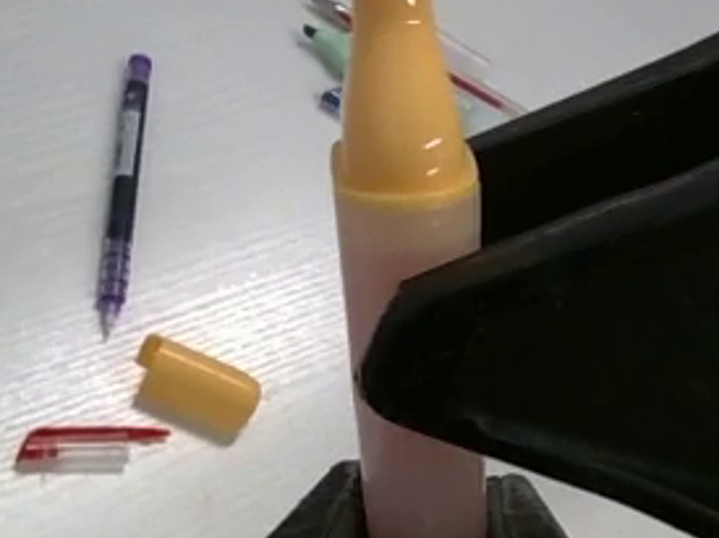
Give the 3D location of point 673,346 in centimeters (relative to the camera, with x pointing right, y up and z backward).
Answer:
(3.0, -0.7, -9.5)

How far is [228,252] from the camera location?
414 millimetres

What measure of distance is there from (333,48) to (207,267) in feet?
0.430

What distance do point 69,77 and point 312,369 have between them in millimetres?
149

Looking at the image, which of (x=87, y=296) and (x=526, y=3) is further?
(x=526, y=3)

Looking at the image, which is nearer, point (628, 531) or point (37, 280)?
point (37, 280)

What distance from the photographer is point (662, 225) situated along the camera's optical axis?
0.091 meters

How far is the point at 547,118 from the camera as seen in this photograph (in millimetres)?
121

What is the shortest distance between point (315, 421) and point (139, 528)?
78mm

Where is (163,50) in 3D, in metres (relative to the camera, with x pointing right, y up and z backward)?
(-0.079, 0.089, -0.445)

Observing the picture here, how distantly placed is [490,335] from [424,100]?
0.024 m

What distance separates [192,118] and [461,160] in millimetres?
344

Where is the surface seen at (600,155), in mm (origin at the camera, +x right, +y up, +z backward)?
(28, 13, -119)

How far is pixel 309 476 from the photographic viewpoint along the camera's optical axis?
38.3cm

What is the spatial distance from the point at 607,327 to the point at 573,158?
3.1 centimetres

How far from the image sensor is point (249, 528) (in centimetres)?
36.6

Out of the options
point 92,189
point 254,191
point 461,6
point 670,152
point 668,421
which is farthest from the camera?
point 461,6

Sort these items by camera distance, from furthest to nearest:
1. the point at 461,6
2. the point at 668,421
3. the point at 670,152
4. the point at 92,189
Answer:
1. the point at 461,6
2. the point at 92,189
3. the point at 670,152
4. the point at 668,421

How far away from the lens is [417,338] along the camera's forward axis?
3.84 inches

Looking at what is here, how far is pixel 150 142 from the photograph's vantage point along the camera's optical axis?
42.3 cm

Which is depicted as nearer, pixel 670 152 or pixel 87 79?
pixel 670 152

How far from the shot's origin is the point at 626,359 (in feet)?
0.315

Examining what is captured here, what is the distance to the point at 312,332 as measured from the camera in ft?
1.349
